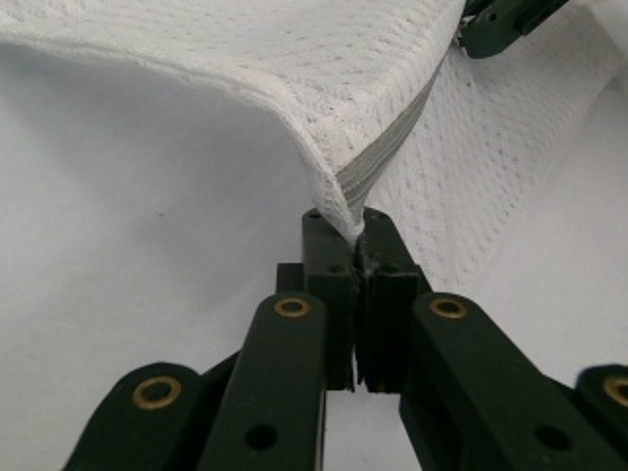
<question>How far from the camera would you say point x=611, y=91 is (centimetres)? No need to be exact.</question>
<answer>Approximately 25 centimetres</answer>
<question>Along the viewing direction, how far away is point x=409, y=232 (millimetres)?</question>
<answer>Approximately 154 millimetres</answer>
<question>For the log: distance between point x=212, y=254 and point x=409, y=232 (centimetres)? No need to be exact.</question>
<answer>Approximately 7 centimetres</answer>
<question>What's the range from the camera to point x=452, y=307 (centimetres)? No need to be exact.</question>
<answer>Approximately 8 centimetres</answer>
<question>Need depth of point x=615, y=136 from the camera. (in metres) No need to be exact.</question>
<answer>Approximately 0.24 metres</answer>
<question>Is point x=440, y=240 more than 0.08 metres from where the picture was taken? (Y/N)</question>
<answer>Y</answer>
